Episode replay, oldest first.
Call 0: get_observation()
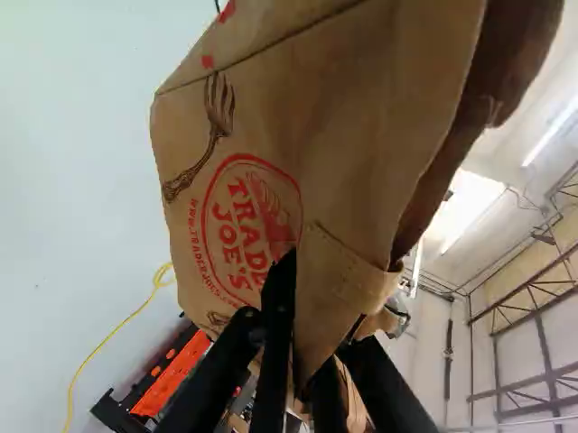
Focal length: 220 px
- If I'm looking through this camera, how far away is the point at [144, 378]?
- approx. 1.25 m
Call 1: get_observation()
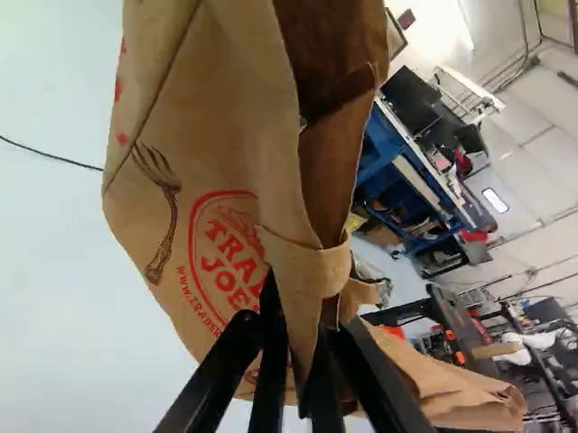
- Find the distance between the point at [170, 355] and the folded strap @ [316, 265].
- approx. 0.96 m
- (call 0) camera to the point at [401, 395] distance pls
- approx. 0.09 m
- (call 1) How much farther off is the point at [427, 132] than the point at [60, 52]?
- approx. 0.60 m
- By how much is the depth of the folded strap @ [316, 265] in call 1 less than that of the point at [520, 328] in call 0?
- 4.01 m
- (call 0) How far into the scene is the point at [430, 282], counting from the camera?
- approx. 5.69 m
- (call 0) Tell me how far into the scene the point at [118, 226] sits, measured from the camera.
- approx. 0.83 m
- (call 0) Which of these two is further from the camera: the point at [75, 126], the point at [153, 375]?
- the point at [153, 375]
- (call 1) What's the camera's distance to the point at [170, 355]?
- approx. 0.78 m
